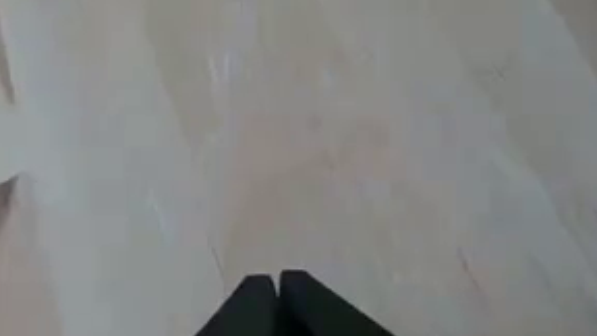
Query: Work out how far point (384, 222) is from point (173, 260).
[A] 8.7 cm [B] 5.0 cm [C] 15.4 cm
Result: [B] 5.0 cm
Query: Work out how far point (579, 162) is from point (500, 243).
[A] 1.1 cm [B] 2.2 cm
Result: [B] 2.2 cm
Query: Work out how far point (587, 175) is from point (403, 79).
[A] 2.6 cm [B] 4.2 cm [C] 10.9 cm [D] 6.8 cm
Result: [B] 4.2 cm
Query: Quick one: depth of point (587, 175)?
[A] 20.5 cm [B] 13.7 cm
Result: [B] 13.7 cm
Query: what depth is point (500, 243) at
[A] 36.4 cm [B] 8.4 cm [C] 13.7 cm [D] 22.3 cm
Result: [C] 13.7 cm
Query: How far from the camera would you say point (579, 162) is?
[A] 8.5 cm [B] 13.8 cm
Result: [B] 13.8 cm
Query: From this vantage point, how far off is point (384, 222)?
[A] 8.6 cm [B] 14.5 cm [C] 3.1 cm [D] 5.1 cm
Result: [B] 14.5 cm
